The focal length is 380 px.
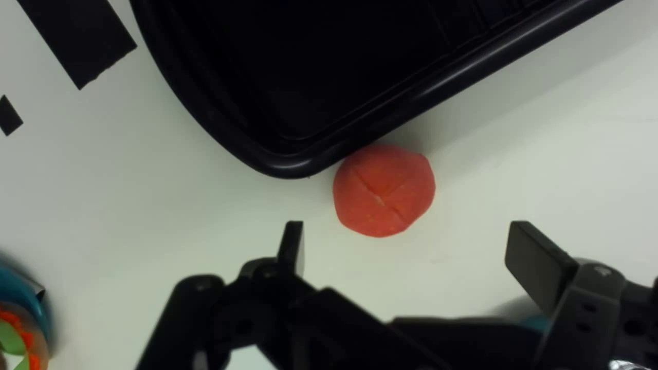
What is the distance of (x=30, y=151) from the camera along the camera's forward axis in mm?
256

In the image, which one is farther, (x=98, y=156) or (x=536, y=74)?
(x=98, y=156)

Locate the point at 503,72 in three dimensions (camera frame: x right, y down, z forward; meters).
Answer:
(0.090, -0.059, 0.196)

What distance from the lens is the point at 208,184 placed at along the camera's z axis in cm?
24.1

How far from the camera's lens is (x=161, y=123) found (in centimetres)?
23.5

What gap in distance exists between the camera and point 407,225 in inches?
7.06

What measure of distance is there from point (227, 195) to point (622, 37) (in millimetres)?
229

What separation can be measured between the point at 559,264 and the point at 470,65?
0.10 m

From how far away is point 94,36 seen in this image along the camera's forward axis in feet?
0.74

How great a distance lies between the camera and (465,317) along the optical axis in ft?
0.78

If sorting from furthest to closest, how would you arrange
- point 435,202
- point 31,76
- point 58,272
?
point 58,272 > point 31,76 > point 435,202

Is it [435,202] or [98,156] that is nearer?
[435,202]

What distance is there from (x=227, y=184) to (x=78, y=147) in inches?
4.10

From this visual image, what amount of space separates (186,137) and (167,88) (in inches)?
1.21

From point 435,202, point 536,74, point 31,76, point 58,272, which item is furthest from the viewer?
point 58,272

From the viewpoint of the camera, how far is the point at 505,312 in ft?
0.77

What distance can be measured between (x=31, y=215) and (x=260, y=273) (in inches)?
9.68

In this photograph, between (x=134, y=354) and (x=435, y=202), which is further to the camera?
(x=134, y=354)

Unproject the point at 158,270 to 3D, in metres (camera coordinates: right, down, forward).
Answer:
(-0.121, 0.059, 0.265)

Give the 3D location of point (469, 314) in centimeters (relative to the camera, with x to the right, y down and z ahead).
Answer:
(8.8, 8.1, 23.8)

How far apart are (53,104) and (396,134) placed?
0.720 feet

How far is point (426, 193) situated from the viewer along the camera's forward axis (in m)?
0.18

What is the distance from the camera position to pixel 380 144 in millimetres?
215
